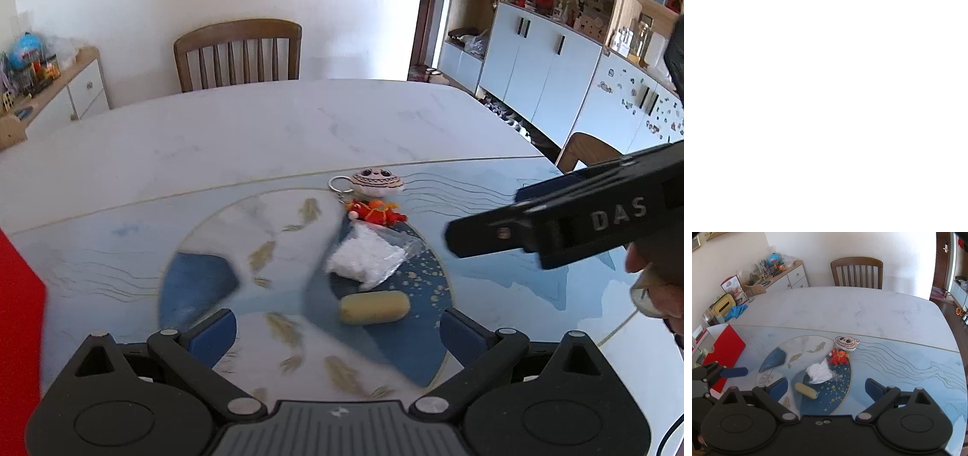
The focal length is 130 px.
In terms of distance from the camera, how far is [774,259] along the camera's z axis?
0.972 metres

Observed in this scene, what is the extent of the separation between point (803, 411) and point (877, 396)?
0.179 m

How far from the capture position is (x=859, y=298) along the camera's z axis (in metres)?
0.446

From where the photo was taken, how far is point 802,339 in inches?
14.27

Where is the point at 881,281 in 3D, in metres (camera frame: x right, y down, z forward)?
(0.467, -0.581, 0.923)

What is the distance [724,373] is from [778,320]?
13.20 inches

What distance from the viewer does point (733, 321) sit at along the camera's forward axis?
592 millimetres

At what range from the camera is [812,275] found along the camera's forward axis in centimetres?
117.9

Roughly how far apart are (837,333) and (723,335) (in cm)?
35.9

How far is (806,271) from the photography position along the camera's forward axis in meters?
1.155

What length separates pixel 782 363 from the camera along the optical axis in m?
0.320

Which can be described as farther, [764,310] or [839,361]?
[764,310]

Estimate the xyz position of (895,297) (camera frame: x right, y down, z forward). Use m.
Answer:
(0.264, -0.202, 0.419)

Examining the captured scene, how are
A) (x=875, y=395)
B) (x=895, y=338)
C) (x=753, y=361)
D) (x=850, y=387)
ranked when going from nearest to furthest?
(x=875, y=395), (x=850, y=387), (x=895, y=338), (x=753, y=361)

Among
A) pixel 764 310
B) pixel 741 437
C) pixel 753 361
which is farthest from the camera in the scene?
pixel 764 310

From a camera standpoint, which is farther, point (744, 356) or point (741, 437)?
point (744, 356)

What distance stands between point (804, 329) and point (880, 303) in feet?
0.907

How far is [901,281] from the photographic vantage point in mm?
920

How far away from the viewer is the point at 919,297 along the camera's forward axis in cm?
95.3

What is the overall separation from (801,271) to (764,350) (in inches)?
41.83

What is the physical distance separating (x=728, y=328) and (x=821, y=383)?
13.56 inches

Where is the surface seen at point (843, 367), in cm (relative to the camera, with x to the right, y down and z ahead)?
(3.5, 4.0, 27.8)

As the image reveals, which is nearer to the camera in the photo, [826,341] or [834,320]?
[826,341]
